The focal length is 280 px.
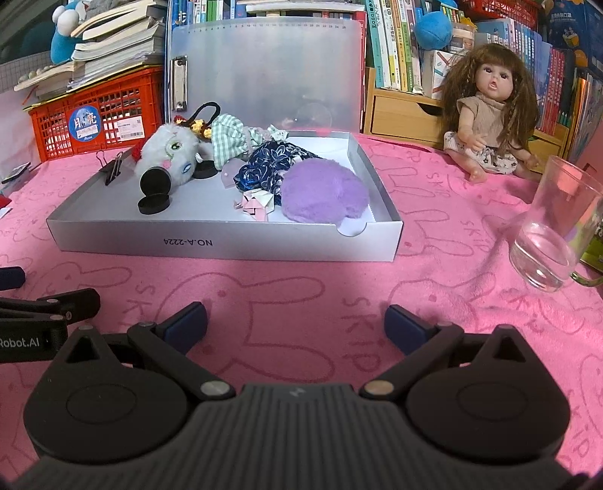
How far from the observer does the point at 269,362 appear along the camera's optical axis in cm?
13.4

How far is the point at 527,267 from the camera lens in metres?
0.181

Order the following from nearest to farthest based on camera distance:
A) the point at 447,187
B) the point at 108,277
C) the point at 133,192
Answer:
the point at 108,277, the point at 133,192, the point at 447,187

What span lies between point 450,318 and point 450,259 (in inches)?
2.55

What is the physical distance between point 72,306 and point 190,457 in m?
0.145

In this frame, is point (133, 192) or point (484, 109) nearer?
point (133, 192)

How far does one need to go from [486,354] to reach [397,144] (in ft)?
1.385

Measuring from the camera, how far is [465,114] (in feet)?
1.141

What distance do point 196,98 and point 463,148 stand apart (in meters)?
0.428

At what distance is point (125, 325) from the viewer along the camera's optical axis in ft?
0.470

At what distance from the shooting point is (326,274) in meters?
0.185

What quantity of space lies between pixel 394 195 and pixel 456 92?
0.256m

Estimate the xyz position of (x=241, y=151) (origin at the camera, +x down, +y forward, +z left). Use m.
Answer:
(-0.102, 0.306, 0.066)

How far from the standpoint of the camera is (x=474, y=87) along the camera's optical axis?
13.33 inches

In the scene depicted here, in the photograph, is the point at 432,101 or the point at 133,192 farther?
the point at 432,101

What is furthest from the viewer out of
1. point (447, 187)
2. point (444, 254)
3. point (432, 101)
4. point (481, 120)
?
point (432, 101)

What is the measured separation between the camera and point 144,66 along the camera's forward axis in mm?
349

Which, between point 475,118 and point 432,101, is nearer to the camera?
point 475,118

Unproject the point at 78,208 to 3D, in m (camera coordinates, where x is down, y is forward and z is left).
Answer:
(-0.032, 0.219, 0.222)

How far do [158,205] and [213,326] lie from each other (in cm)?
14.8

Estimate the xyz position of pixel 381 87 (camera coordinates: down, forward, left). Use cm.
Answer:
(-28.6, 45.5, -15.6)

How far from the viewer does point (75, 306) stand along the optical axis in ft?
0.409

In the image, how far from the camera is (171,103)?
0.392 m
